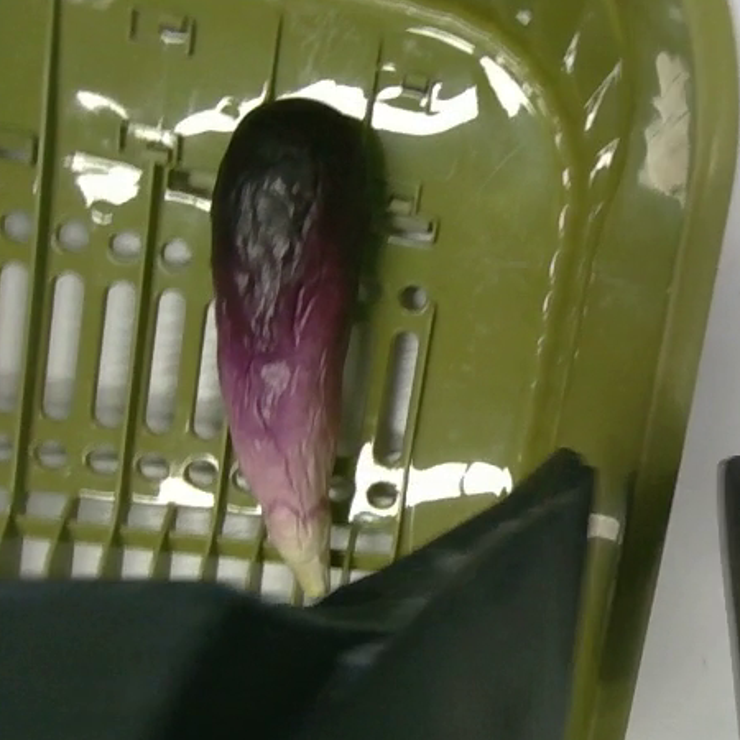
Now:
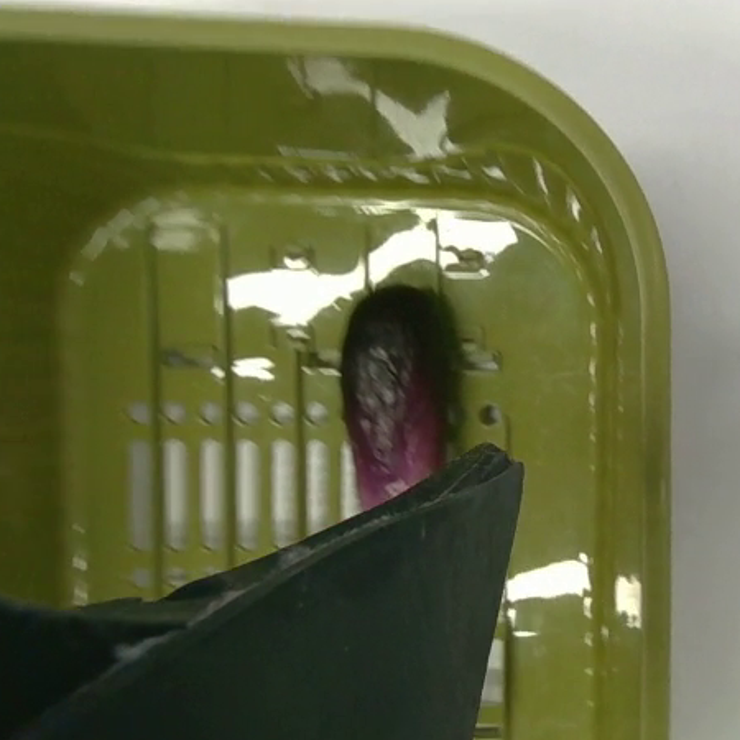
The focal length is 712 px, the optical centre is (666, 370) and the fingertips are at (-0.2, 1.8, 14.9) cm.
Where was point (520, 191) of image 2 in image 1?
[501, 12]
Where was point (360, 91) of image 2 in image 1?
out of view
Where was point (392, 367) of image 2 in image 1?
[290, 210]
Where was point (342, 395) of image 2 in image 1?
[216, 236]
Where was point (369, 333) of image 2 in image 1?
[263, 156]
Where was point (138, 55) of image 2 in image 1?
out of view
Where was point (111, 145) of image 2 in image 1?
out of view
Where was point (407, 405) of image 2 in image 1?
[304, 266]
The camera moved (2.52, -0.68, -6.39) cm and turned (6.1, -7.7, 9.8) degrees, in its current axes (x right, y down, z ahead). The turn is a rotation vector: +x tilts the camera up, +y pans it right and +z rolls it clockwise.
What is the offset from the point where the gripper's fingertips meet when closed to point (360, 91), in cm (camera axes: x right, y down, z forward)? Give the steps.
Match in image 1: out of view, so can't triangulate
Depth by eye ≈ 22.7 cm
Right of the camera ≈ -9.9 cm
Down from the camera ≈ -9.0 cm
Offset = (right, down, depth) - fingertips = (-9.9, -9.0, 22.7) - (-0.2, 1.8, 14.9) = (-9.7, -10.8, 7.8) cm
Between the fingers? no
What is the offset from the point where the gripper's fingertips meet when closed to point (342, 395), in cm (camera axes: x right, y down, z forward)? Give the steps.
Match in image 1: (216, 236)
Lens distortion: small, but the shift is too small to rely on once the turn is undone
Depth by eye ≈ 30.6 cm
Right of the camera = (x - centre x) · depth / focal length = (342 - 666) · 30.6 / 712 = -13.9 cm
Down from the camera = (y - centre y) · depth / focal length = (395 - 370) · 30.6 / 712 = 1.1 cm
Offset = (right, down, depth) - fingertips = (-13.9, 1.1, 30.6) - (-0.2, 1.8, 14.9) = (-13.7, -0.7, 15.7) cm
Between the fingers? no
